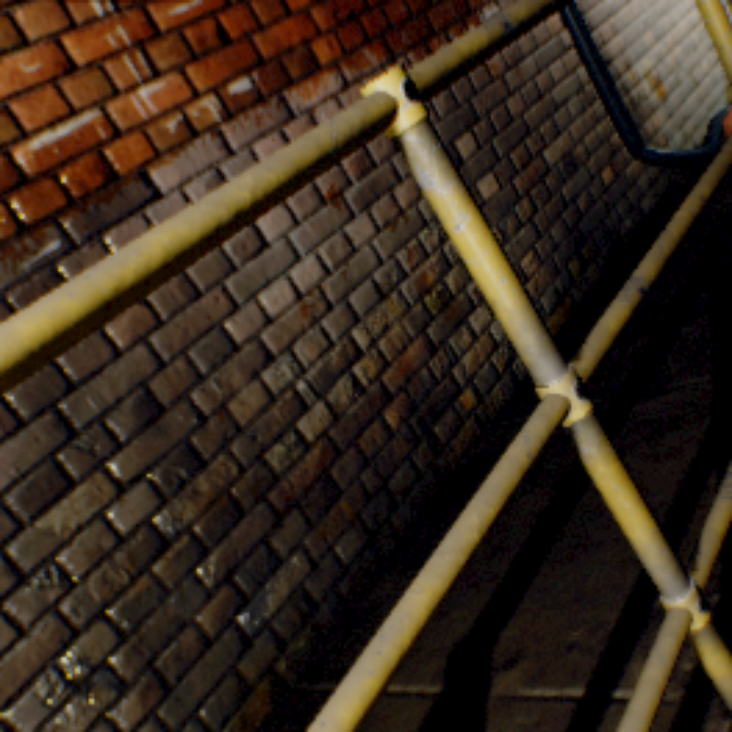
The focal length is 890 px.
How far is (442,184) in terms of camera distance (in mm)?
1255

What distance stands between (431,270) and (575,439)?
203 centimetres

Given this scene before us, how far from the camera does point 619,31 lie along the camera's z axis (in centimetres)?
476

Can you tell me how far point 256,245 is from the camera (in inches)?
111

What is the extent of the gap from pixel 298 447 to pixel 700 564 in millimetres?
1490

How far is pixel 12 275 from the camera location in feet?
7.61

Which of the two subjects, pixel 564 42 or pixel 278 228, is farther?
pixel 564 42

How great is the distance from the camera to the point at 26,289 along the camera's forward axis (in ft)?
7.66

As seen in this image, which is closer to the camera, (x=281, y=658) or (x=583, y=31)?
(x=281, y=658)

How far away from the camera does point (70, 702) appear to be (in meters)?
2.18

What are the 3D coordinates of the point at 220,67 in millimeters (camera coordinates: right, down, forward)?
(-414, -897, 2865)

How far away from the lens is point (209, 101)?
9.23 feet

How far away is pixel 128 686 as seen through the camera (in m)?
2.28

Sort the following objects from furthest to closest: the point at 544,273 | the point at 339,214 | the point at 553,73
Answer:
1. the point at 553,73
2. the point at 544,273
3. the point at 339,214

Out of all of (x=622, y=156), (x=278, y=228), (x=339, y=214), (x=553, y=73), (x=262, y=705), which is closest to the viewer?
(x=262, y=705)

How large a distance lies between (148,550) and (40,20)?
1385 mm

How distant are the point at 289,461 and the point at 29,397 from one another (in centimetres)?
76

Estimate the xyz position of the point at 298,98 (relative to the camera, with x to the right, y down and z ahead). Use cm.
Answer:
(-20, -88, 307)

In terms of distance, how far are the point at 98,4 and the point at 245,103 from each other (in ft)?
1.59

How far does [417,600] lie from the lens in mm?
1056

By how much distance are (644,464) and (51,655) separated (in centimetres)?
160

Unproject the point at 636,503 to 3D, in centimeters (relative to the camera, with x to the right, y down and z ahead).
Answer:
(45, 23, 140)

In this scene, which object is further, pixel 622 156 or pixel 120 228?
pixel 622 156
